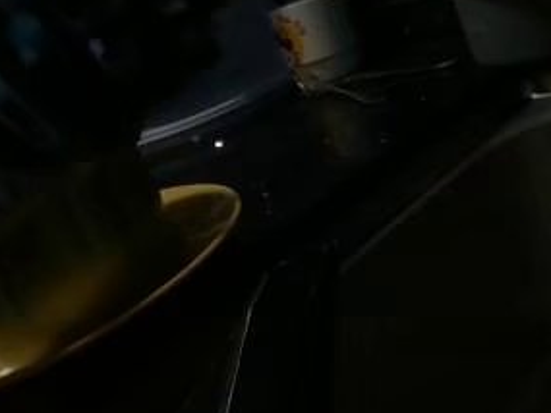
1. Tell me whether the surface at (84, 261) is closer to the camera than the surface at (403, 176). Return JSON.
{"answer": true}
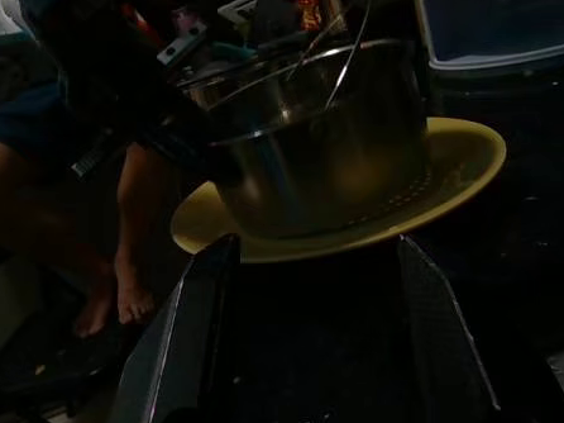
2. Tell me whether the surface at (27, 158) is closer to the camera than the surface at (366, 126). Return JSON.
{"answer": false}
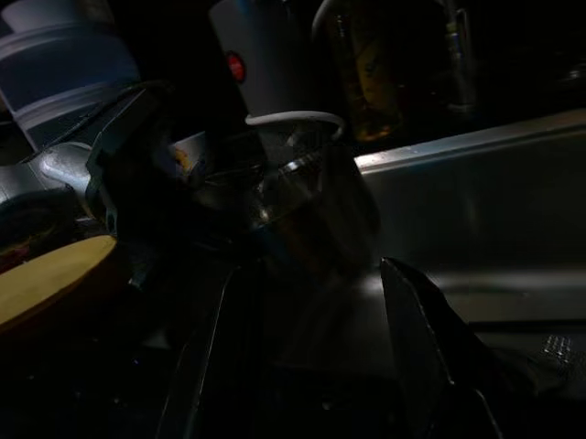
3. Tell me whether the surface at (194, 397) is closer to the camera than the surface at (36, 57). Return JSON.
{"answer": true}
